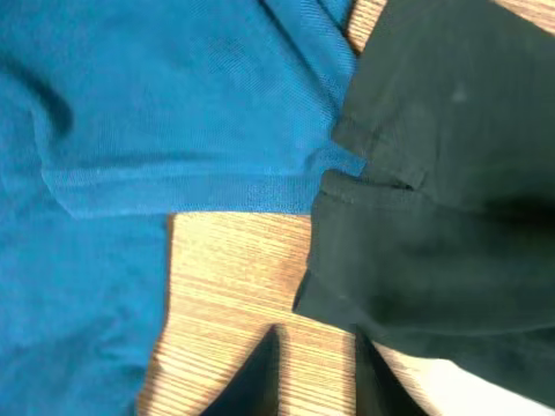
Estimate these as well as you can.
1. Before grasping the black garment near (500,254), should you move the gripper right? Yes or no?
Yes.
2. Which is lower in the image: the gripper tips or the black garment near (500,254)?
The gripper tips.
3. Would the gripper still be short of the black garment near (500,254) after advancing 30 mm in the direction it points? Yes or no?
Yes.
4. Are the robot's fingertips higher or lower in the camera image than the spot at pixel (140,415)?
Higher.
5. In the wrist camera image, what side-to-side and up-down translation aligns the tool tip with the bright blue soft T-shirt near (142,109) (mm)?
80 mm to the left and 38 mm up.
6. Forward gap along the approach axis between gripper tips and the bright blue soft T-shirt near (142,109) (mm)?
102 mm.
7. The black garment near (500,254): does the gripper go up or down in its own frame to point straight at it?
Down.
